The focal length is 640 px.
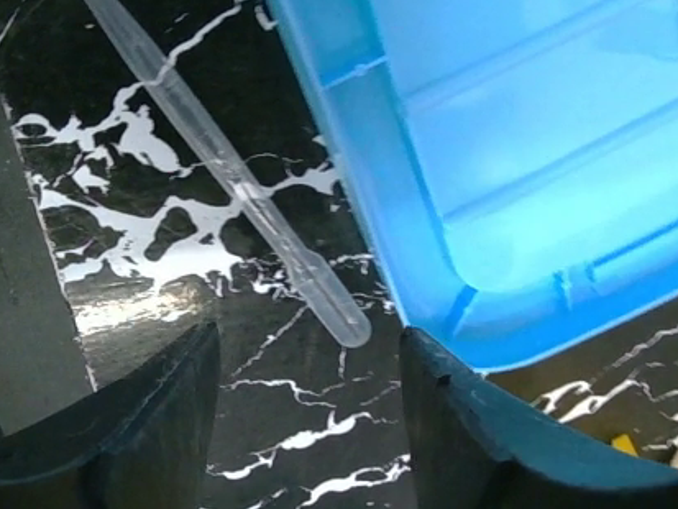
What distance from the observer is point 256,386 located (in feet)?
0.704

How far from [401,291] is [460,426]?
10.9 cm

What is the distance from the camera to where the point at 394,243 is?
193 mm

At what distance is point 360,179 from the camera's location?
180mm

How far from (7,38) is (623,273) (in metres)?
0.207

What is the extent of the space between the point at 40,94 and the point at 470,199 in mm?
122

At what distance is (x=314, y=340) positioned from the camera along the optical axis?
21.4cm

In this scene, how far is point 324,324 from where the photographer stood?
20.3 cm

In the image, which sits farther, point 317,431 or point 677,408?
point 677,408

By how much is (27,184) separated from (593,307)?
0.624 feet

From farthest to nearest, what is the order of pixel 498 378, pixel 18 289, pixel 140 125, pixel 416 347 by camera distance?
pixel 498 378 > pixel 18 289 > pixel 140 125 > pixel 416 347

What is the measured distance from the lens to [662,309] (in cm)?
27.3

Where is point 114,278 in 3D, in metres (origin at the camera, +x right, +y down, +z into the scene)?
(-0.063, 0.007, 0.176)

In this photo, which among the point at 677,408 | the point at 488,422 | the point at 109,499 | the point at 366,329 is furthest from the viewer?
the point at 677,408

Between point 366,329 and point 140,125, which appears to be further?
point 366,329

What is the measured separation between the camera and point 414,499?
0.280m

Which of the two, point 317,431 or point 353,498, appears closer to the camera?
point 317,431

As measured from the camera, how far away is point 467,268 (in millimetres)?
210

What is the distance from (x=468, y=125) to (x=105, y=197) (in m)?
0.101

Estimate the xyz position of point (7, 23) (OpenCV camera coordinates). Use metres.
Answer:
(-0.073, -0.051, 0.136)

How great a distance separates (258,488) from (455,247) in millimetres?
119

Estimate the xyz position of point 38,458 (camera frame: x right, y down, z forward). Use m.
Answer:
(-0.033, 0.023, 0.069)

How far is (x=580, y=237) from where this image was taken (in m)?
0.219
